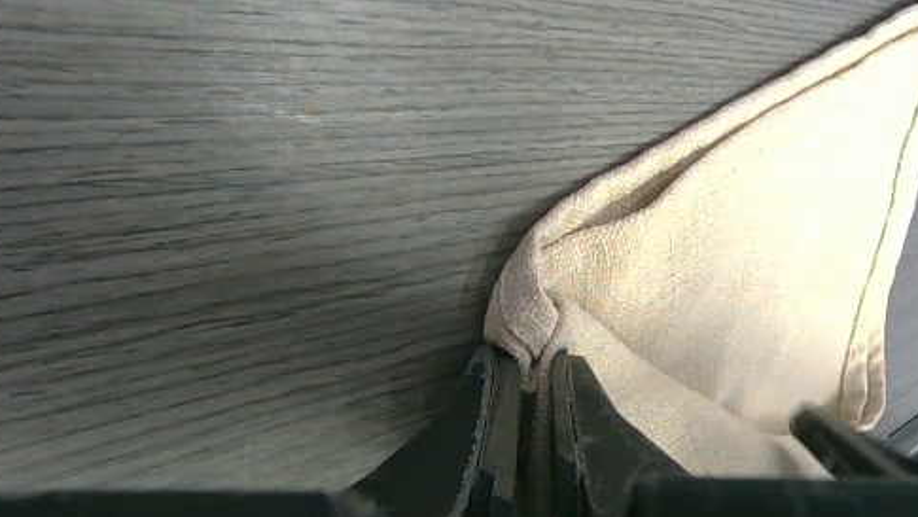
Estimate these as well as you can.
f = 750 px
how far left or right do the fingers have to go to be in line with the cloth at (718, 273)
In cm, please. right by 4.9
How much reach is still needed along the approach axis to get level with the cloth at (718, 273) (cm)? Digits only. 4.6
